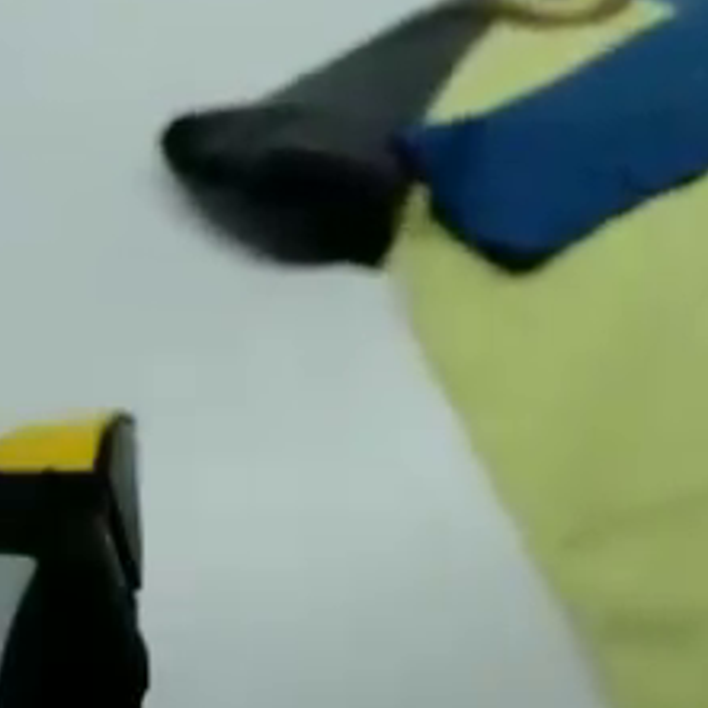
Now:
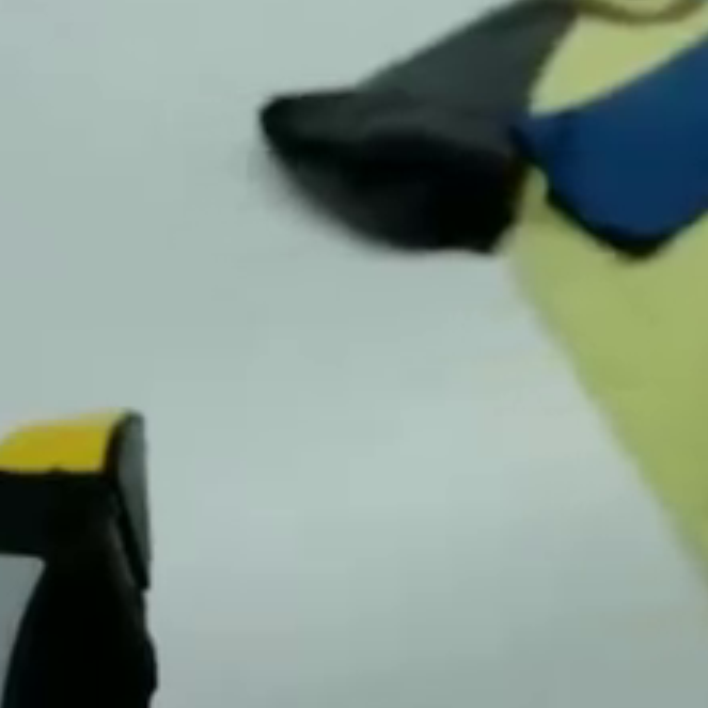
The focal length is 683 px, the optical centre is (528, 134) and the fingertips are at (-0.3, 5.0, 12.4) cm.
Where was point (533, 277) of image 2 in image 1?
[412, 295]
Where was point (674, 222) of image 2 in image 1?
[564, 236]
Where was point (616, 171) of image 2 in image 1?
[508, 183]
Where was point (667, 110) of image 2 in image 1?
[573, 118]
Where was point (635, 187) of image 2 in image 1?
[526, 200]
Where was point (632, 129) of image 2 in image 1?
[532, 139]
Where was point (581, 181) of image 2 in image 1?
[469, 194]
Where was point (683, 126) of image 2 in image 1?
[587, 134]
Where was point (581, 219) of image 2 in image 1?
[464, 234]
